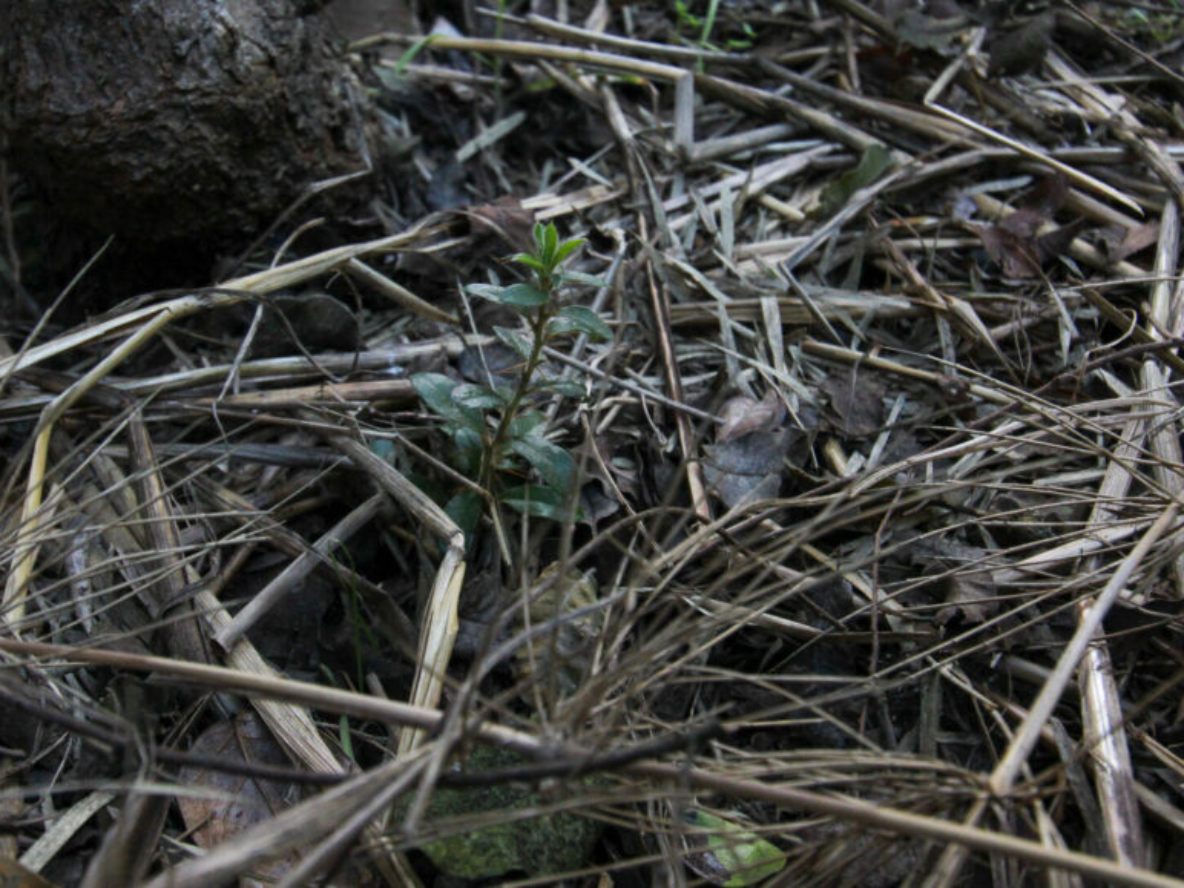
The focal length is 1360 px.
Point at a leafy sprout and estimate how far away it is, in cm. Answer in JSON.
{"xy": [509, 410], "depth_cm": 54.2}
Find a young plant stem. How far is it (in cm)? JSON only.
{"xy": [522, 379], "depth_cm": 53.4}
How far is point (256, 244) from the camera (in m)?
0.68
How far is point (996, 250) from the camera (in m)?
0.67
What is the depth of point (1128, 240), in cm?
67.3
